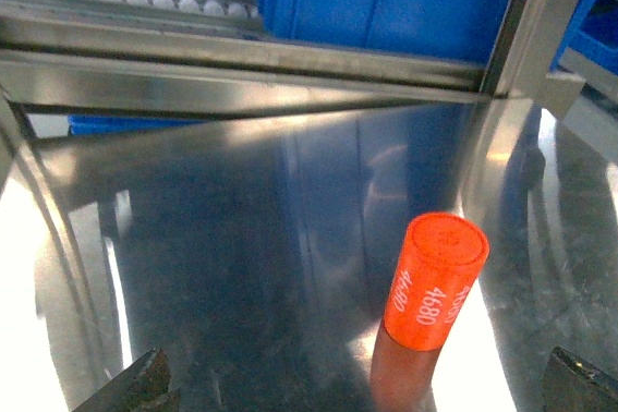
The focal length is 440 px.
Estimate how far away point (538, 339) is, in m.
0.31
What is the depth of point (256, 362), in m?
0.28
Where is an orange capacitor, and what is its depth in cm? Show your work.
Position in the image: (444, 256)
Opposite edges: (398, 264), (465, 298)
Span in the image = √((465 − 398)² + (298 − 264)²) = 75 px
True span ≈ 4.4 cm
Depth = focal length × true span ÷ span in the image = 440 × 4.4 ÷ 75 = 25.8 cm
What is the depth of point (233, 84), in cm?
49.1
